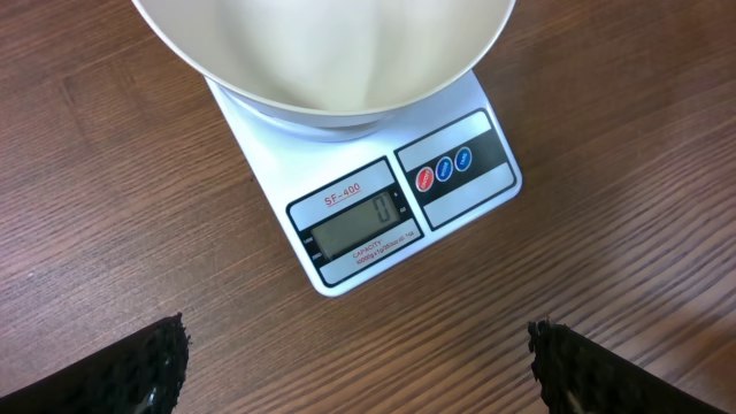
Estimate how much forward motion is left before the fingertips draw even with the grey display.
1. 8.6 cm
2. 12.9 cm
2
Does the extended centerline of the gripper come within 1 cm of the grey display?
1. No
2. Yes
1
